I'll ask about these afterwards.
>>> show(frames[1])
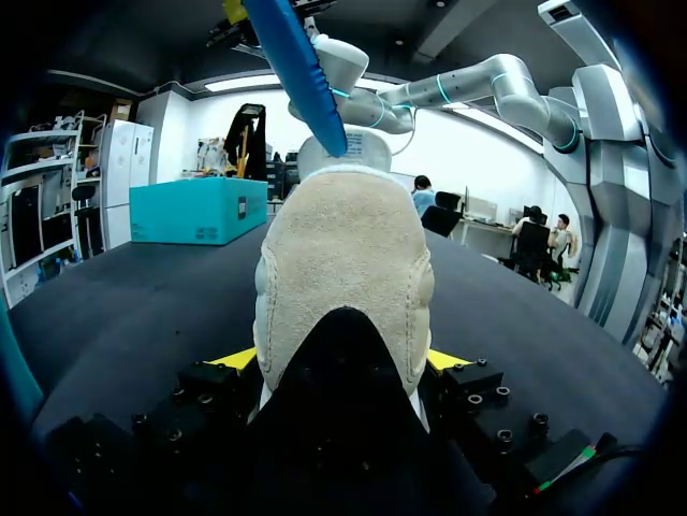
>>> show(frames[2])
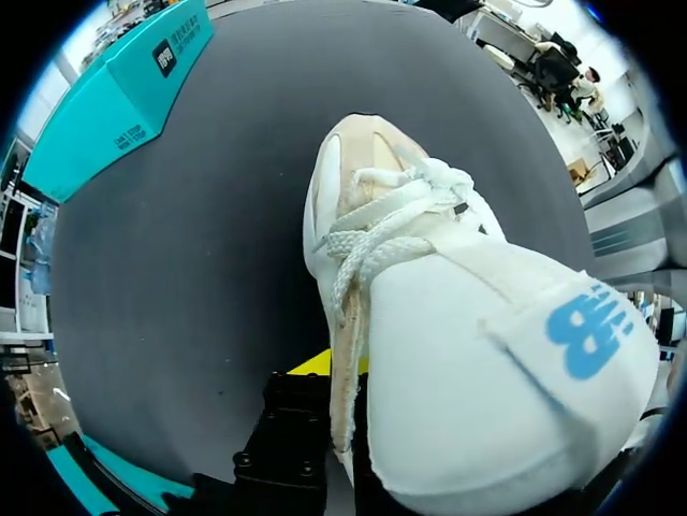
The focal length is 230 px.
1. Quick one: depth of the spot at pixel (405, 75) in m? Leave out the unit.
0.22
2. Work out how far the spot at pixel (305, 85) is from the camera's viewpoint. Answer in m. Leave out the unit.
0.20
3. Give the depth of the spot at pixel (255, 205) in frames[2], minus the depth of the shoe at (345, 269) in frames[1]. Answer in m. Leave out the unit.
0.09
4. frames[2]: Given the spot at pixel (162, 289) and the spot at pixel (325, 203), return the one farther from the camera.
spot at pixel (162, 289)
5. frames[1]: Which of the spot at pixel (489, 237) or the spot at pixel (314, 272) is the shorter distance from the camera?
spot at pixel (314, 272)
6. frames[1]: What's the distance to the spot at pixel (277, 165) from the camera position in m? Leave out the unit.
2.56
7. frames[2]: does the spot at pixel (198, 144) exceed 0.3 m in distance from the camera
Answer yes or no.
no
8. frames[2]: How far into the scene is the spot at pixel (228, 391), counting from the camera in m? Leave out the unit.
0.15
